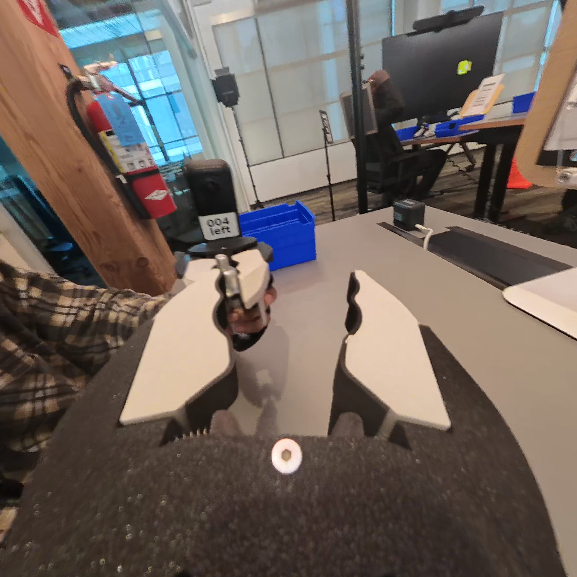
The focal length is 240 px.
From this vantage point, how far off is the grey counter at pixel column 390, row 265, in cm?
48.6 centimeters

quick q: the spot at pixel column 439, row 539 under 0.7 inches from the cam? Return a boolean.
false

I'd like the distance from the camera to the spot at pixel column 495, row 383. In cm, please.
24.7 centimeters

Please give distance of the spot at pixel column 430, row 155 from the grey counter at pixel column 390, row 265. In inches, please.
92.6 inches

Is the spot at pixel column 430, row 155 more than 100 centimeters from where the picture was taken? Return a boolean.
true

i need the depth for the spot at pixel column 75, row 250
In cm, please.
339.1 centimeters

